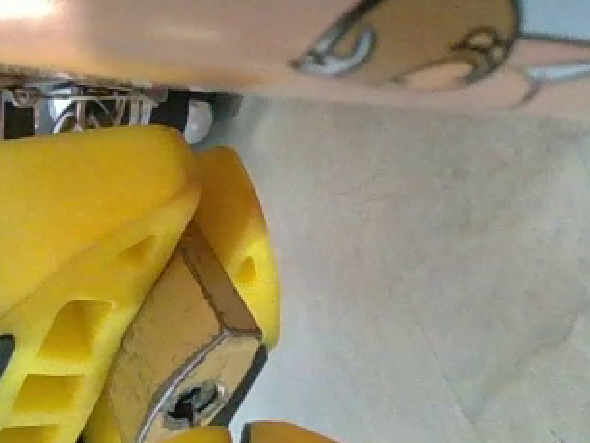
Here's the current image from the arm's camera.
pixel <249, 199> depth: 11.9 cm
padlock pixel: <180, 347>
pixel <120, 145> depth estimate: 11.4 cm
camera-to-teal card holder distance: no teal card holder in view
